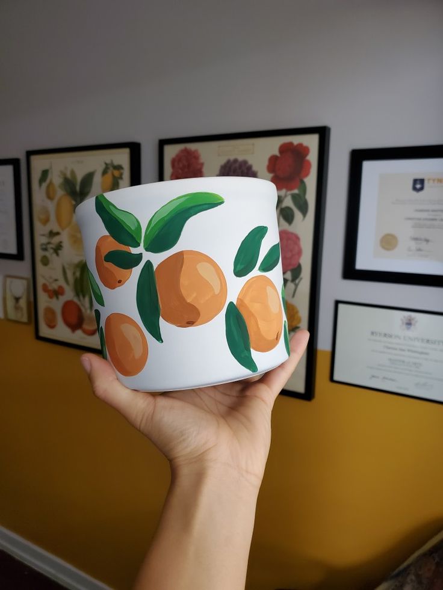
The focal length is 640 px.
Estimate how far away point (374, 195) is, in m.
1.59
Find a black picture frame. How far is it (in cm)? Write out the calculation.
Location: (317, 222)
Edges: (254, 131), (312, 398)
Size in pixels = √((312 - 254)² + (398 - 131)²) = 273 px
Real size ≈ 72.0 cm
Distance from the camera = focal length · real size / size in pixels = 640 · 72.0 / 273 = 168.8 cm
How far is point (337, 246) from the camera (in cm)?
167.4
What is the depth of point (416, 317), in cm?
158.3
